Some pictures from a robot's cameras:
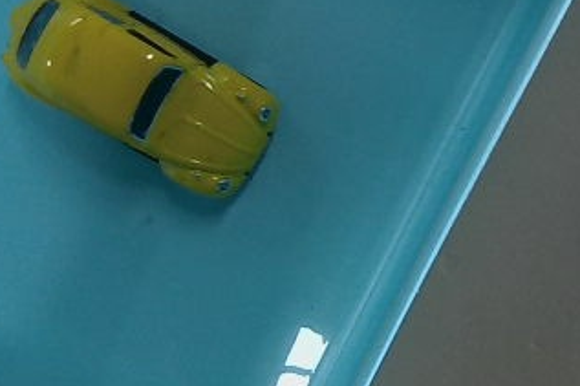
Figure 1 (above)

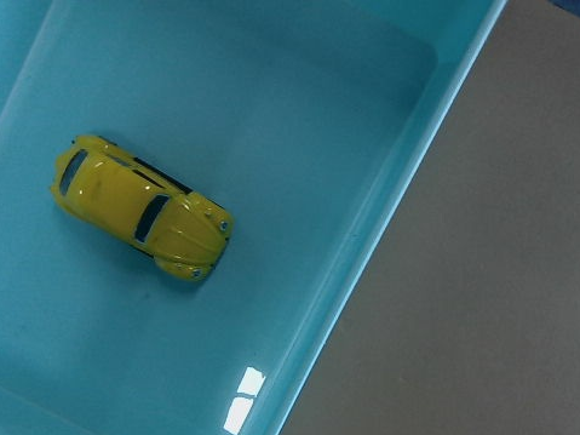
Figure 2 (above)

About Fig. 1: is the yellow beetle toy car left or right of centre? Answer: left
